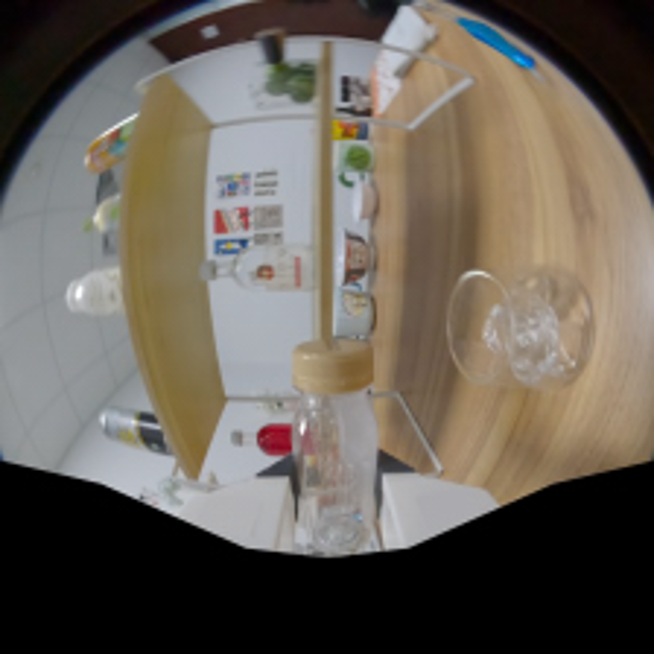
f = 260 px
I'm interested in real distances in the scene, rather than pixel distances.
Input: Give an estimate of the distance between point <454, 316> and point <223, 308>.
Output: ~2.12 m
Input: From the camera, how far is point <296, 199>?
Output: Approximately 1.80 m.
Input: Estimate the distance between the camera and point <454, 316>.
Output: It's 0.15 m away.
